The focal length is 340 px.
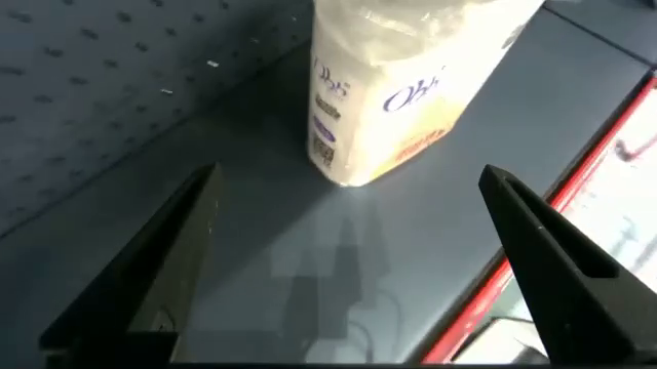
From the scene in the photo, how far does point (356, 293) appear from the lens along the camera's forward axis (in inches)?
10.35

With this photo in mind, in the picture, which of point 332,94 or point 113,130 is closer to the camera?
point 332,94

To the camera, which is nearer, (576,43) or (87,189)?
(87,189)

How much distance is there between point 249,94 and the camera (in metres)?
0.352

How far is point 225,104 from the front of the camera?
34.7 centimetres

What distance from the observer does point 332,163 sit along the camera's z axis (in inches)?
10.61

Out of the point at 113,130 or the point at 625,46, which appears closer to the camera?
the point at 113,130

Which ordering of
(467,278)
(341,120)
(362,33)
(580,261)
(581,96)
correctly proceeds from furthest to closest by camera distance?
(581,96) → (467,278) → (341,120) → (362,33) → (580,261)

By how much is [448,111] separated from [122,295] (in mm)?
241

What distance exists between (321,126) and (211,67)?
0.501 ft

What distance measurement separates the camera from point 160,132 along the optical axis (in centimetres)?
32.4

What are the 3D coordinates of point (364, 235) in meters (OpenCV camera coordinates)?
(0.031, 0.039, 0.283)

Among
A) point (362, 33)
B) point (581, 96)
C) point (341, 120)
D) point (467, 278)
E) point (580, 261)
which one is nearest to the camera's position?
point (580, 261)

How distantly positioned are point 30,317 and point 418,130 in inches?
12.94

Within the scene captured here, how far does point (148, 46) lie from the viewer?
267 millimetres

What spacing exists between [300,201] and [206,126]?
0.413ft

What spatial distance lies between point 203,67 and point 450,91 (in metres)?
0.222

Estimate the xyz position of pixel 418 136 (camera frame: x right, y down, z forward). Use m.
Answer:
(0.071, -0.040, 0.263)

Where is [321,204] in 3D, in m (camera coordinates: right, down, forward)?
(-0.005, 0.014, 0.296)

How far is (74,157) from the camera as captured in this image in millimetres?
280

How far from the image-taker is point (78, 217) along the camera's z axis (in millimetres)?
294

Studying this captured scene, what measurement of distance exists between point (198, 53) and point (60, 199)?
0.580ft

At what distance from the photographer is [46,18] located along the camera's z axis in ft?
0.702
